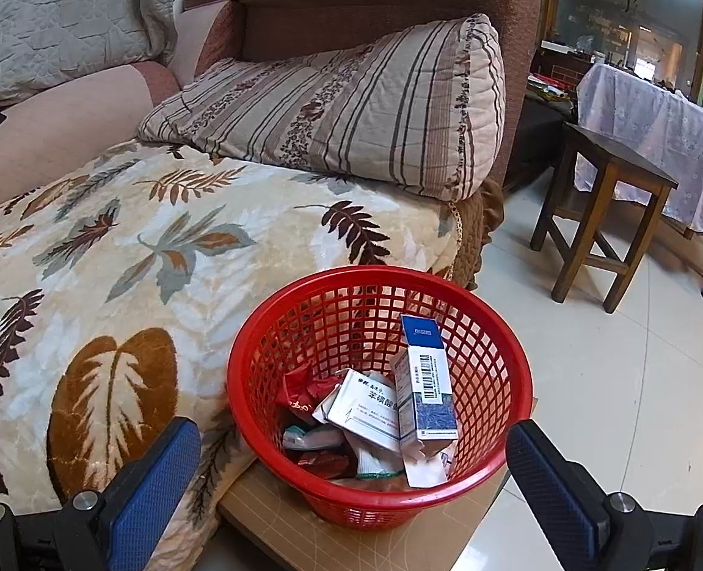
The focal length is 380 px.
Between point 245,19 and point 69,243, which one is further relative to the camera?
point 245,19

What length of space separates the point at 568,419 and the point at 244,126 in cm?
89.0

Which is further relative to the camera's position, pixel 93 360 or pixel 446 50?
pixel 446 50

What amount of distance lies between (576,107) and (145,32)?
1.610m

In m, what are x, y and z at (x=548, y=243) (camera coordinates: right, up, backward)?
(0.749, 0.170, -1.292)

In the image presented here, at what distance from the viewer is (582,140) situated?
0.875m

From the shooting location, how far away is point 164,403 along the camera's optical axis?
23.8 centimetres

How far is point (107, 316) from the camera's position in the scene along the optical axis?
0.913 ft

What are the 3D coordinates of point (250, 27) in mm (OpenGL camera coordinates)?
(-270, 701, -810)

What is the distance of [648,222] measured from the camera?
808 mm

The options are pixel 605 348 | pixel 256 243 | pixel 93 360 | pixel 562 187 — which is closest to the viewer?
pixel 93 360

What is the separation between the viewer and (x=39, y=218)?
0.440m

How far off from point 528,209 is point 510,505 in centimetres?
134.1

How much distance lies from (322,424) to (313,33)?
80.4 centimetres

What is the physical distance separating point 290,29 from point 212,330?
791mm

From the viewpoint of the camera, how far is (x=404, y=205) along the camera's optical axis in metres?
0.470

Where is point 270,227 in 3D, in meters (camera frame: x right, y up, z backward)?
(-0.086, 0.063, -0.395)

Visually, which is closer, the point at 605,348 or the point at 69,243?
the point at 69,243

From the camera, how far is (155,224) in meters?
0.414

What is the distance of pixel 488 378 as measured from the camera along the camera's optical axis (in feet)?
0.930

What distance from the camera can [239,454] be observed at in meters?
0.305

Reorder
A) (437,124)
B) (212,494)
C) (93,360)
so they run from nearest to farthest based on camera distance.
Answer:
(93,360)
(212,494)
(437,124)

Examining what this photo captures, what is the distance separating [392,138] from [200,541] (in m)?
0.531
